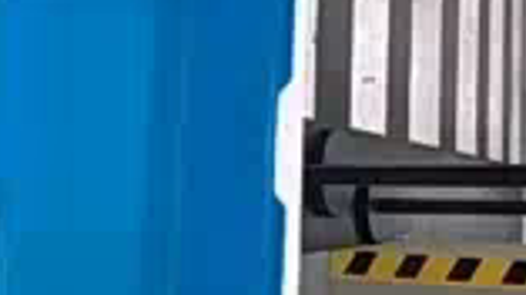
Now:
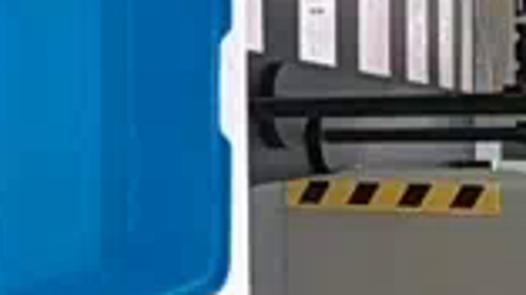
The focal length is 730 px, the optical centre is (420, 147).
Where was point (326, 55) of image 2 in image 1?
[376, 123]
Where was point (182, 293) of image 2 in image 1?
out of view
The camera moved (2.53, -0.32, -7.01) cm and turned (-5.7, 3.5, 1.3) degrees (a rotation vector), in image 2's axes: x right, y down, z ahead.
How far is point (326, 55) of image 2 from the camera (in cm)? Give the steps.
Match in image 1: (376, 123)
Lens distortion: small
Without the rotation = (376, 123) rotated by (5.7, -3.5, -1.3) degrees = (329, 51)
Parallax in y = 51 - 55 = -4 px, too small to triangulate
Depth by eye ≈ 311.1 cm
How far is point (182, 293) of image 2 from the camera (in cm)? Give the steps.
Match in image 1: out of view, so can't triangulate
Depth by eye ≈ 51.8 cm
